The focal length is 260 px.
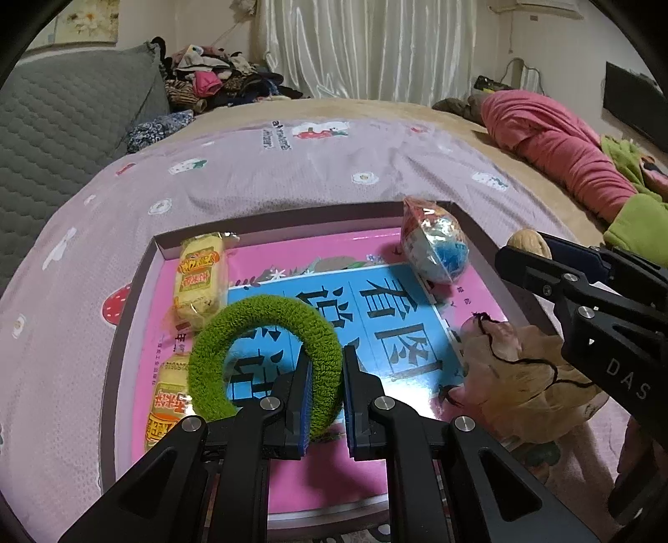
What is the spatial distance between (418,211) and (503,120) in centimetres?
70.7

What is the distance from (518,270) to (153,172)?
543mm

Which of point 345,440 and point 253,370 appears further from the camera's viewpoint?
point 253,370

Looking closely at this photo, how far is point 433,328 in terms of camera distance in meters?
0.173

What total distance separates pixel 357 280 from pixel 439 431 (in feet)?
0.476

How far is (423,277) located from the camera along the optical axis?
0.190m

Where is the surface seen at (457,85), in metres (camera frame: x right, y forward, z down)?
(1.395, 1.925, -2.202)

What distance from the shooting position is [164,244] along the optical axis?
0.669 feet

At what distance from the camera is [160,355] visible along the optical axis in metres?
0.152

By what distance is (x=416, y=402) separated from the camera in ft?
0.452

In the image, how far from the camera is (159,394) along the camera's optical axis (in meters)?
0.108

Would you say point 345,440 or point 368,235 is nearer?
point 345,440

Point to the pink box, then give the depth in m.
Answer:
[137,284], 0.167 m

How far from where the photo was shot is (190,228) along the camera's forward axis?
0.669 feet

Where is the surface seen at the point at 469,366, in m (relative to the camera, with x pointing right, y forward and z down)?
(0.077, 0.122, 0.044)

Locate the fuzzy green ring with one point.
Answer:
[263, 355]

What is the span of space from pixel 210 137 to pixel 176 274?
0.514 metres

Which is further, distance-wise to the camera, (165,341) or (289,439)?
(165,341)

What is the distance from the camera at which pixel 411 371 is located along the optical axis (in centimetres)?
15.2
